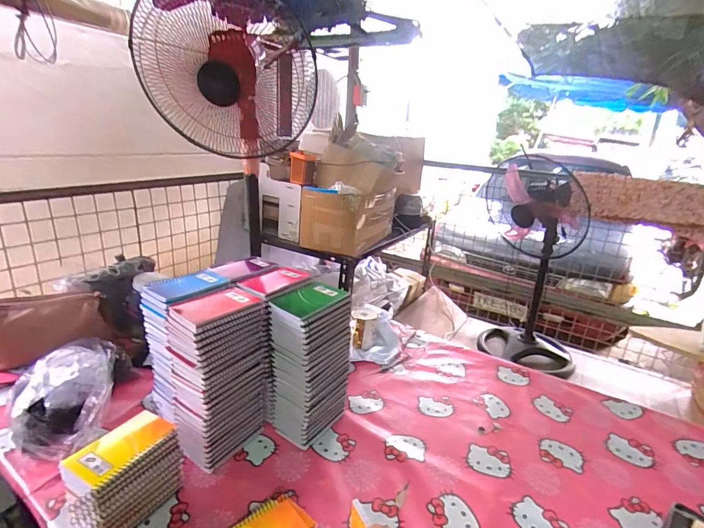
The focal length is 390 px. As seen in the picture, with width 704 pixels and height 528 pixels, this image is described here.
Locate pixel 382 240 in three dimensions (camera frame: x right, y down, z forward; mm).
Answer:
(123, -95, 1562)

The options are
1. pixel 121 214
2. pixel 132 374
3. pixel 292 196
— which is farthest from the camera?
pixel 292 196

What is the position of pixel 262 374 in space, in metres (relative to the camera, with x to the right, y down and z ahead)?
(-0.171, 0.211, 0.738)

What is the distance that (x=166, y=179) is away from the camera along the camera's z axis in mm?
1216

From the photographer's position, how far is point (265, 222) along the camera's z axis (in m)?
1.491

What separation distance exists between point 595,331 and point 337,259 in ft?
4.241

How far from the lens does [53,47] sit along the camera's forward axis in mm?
1582

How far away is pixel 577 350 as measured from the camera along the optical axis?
1774 mm

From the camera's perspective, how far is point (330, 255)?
1317mm

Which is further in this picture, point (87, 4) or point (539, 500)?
point (87, 4)

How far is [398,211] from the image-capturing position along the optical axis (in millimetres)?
1755

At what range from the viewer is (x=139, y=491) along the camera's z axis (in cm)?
57.2

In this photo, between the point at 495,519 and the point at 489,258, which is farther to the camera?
the point at 489,258

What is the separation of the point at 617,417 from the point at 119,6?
2.425 meters

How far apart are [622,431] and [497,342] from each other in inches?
39.01

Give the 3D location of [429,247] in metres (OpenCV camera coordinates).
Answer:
(0.415, -0.088, 2.074)

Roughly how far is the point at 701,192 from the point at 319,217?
1.374 m

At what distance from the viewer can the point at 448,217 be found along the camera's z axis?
210.8 centimetres

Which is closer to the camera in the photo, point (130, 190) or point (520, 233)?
point (130, 190)

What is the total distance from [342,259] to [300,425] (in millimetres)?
662

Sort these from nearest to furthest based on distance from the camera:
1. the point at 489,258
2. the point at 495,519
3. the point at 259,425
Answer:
1. the point at 495,519
2. the point at 259,425
3. the point at 489,258

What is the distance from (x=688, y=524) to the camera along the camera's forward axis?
0.526 metres

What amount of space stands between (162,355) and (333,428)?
36.3cm
